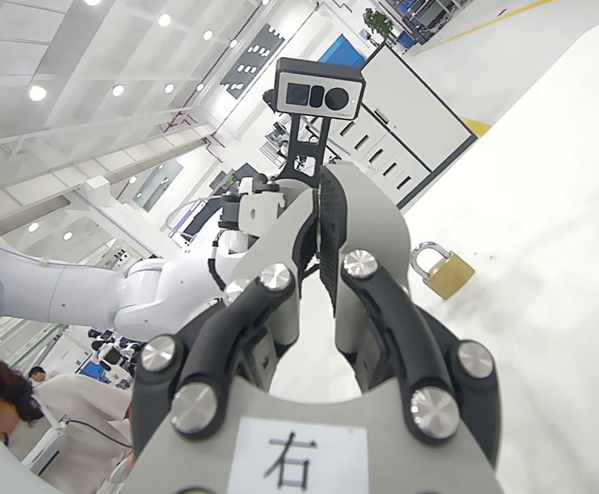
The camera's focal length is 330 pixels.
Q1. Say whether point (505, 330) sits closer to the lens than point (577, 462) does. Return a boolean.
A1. false

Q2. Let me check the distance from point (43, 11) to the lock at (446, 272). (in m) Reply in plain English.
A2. Straight line: 4.16m.

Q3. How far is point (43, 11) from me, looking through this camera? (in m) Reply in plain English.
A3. About 2.63m.

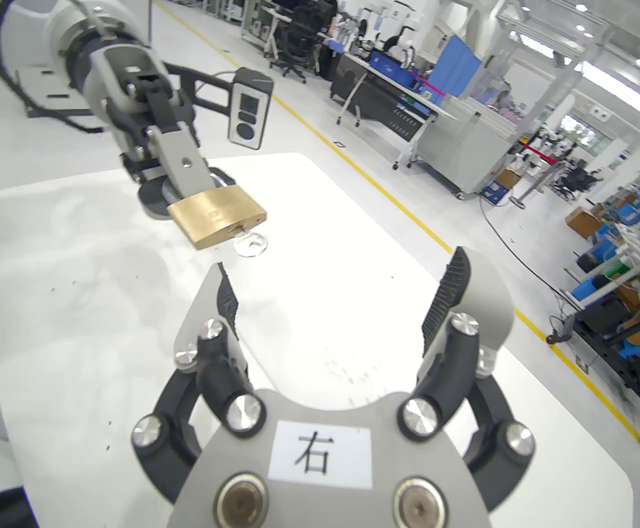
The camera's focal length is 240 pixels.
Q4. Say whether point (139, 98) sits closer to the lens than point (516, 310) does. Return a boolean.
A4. true

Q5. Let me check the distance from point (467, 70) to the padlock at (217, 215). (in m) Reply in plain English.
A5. Straight line: 6.79m.

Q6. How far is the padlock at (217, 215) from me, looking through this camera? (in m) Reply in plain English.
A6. About 0.14m.

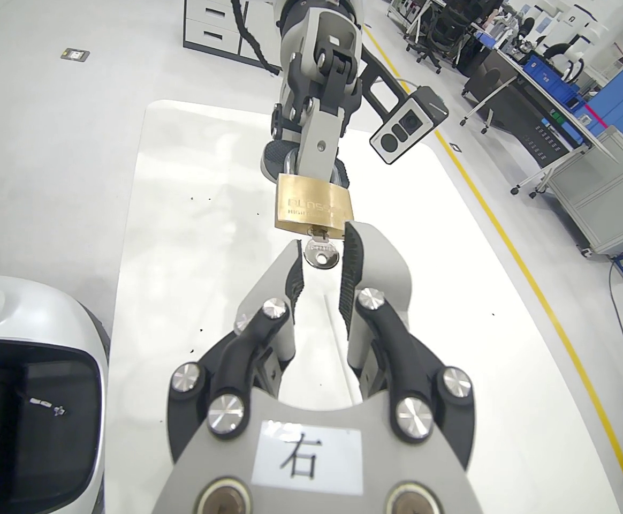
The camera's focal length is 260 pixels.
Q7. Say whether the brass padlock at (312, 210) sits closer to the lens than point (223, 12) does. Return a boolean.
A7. true

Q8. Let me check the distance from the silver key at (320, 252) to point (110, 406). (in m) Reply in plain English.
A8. Straight line: 0.23m.

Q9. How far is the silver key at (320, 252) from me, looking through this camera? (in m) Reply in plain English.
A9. About 0.15m.

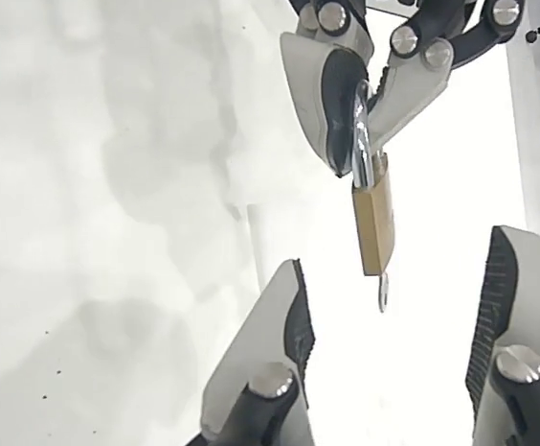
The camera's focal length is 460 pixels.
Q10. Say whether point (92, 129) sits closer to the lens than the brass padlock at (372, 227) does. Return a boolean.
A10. false

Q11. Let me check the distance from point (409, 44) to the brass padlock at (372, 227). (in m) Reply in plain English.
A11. Straight line: 0.06m.

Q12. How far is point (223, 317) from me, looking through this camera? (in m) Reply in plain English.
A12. About 0.24m.

